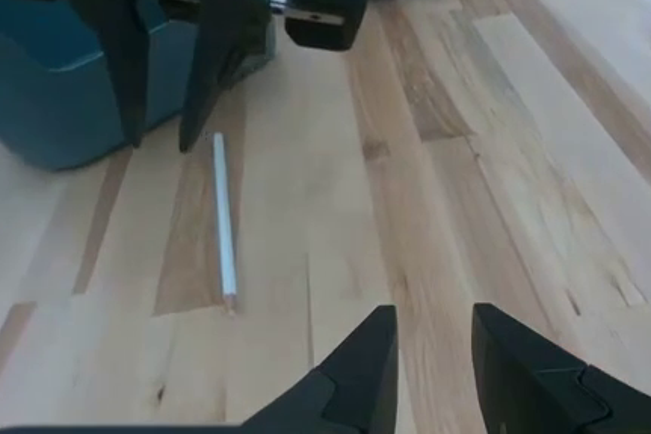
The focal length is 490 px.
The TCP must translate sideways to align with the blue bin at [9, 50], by 0.239 metres to the left.
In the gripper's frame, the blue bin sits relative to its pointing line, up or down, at 0.058 metres up.
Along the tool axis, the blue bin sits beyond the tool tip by 0.217 metres.
